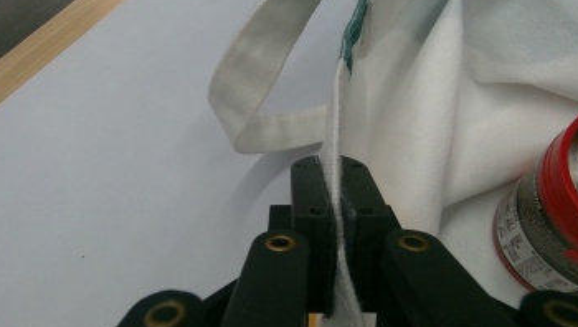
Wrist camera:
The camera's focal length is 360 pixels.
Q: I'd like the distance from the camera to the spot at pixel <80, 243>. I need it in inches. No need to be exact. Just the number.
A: 9
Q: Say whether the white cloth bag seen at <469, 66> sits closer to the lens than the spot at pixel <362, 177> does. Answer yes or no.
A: no
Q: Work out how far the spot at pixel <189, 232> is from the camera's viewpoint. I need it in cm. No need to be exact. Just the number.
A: 21
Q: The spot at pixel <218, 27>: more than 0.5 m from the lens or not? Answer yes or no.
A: no
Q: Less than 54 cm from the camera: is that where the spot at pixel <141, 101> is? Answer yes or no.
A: yes
